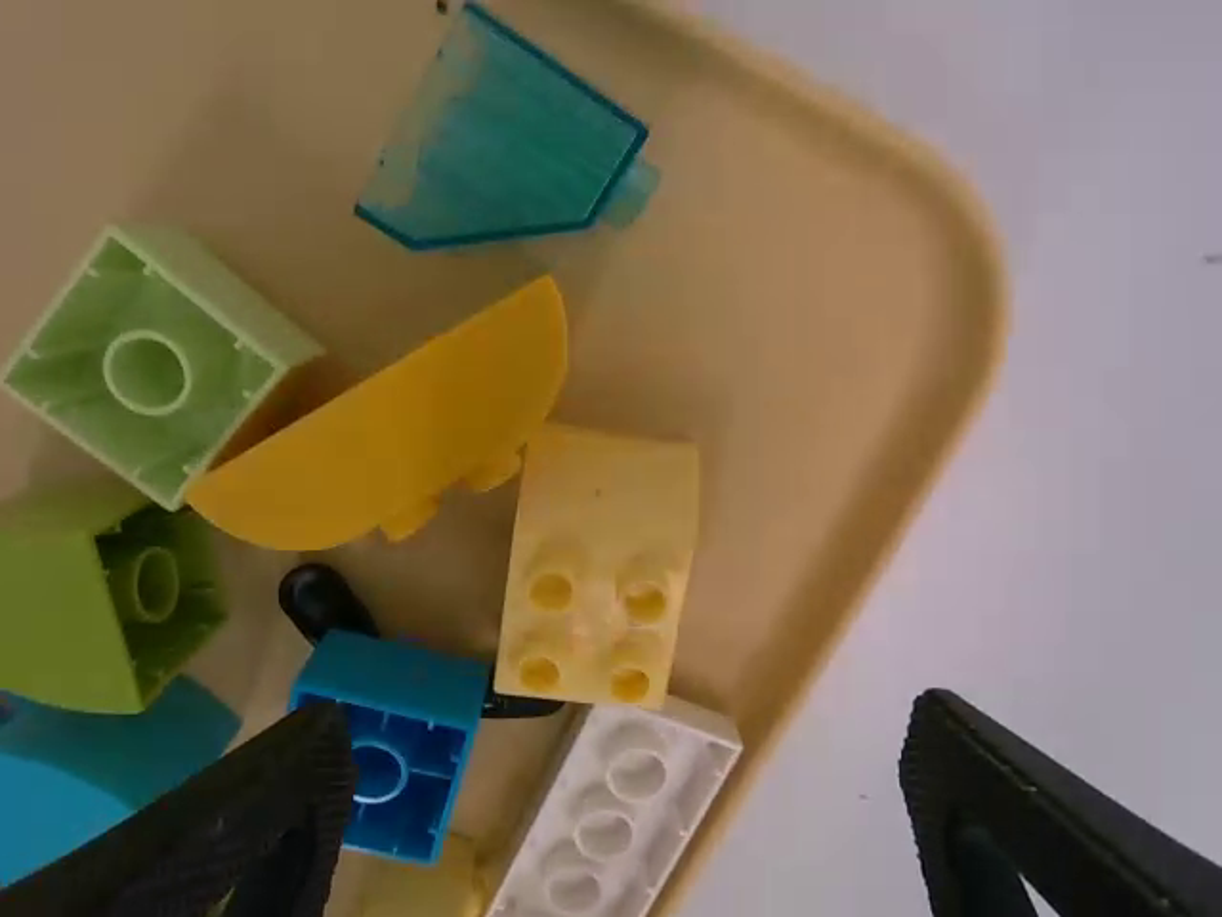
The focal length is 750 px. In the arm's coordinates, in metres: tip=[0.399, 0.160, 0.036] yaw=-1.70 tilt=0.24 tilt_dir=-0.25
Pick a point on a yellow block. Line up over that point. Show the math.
Yellow block: at (602, 562)
Spot straight below the gripper: (624, 607)
Gap right in the picture ≈ -0.004 m
Gap up in the picture ≈ 0.008 m
Picture right, in the arm's axes = (cos(yaw), sin(yaw)) = (cos(-1.70), sin(-1.70)) = (-0.129, -0.992)
Picture up, in the arm's axes = (-sin(yaw), cos(yaw)) = (0.992, -0.129)
Move = gap right · picture right + gap up · picture up = -0.004 · (-0.129, -0.992) + 0.008 · (0.992, -0.129) = (0.008, 0.003) m
New position = tip + move = (0.399, 0.160) + (0.008, 0.003) = (0.407, 0.163) m
Length of the move = √(0.008² + 0.003²) = 0.009 m
Lined up before moving (within 0.02 m)? 0.009 < 0.02, so yes
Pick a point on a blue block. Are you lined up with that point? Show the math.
Blue block: at (392, 742)
Spot straight below the gripper: (624, 607)
Gap right in the picture ≈ -0.042 m
Gap up in the picture ≈ -0.022 m
Picture right, in the arm's axes = (cos(yaw), sin(yaw)) = (cos(-1.70), sin(-1.70)) = (-0.129, -0.992)
Picture up, in the arm's axes = (-sin(yaw), cos(yaw)) = (0.992, -0.129)
Move = gap right · picture right + gap up · picture up = -0.042 · (-0.129, -0.992) + (-0.022) · (0.992, -0.129) = (-0.016, 0.045) m
New position = tip + move = (0.399, 0.160) + (-0.016, 0.045) = (0.383, 0.205) m
Length of the move = √((-0.016)² + 0.045²) = 0.048 m
Lined up (within 0.02 m)? 0.048 ≥ 0.02, so no
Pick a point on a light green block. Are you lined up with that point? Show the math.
Light green block: at (155, 365)
Spot straight below the gripper: (624, 607)
Gap right in the picture ≈ -0.075 m
Gap up in the picture ≈ 0.045 m
Picture right, in the arm's axes = (cos(yaw), sin(yaw)) = (cos(-1.70), sin(-1.70)) = (-0.129, -0.992)
Picture up, in the arm's axes = (-sin(yaw), cos(yaw)) = (0.992, -0.129)
Move = gap right · picture right + gap up · picture up = -0.075 · (-0.129, -0.992) + 0.045 · (0.992, -0.129) = (0.054, 0.069) m
New position = tip + move = (0.399, 0.160) + (0.054, 0.069) = (0.453, 0.229) m
Length of the move = √(0.054² + 0.069²) = 0.088 m
Lined up (within 0.02 m)? 0.088 ≥ 0.02, so no
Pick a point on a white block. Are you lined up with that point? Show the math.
White block: at (615, 812)
Spot straight below the gripper: (624, 607)
Gap right in the picture ≈ -0.002 m
Gap up in the picture ≈ -0.052 m
Picture right, in the arm's axes = (cos(yaw), sin(yaw)) = (cos(-1.70), sin(-1.70)) = (-0.129, -0.992)
Picture up, in the arm's axes = (-sin(yaw), cos(yaw)) = (0.992, -0.129)
Move = gap right · picture right + gap up · picture up = -0.002 · (-0.129, -0.992) + (-0.052) · (0.992, -0.129) = (-0.051, 0.009) m
New position = tip + move = (0.399, 0.160) + (-0.051, 0.009) = (0.348, 0.169) m
Length of the move = √((-0.051)² + 0.009²) = 0.052 m
Lined up (within 0.02 m)? 0.052 ≥ 0.02, so no
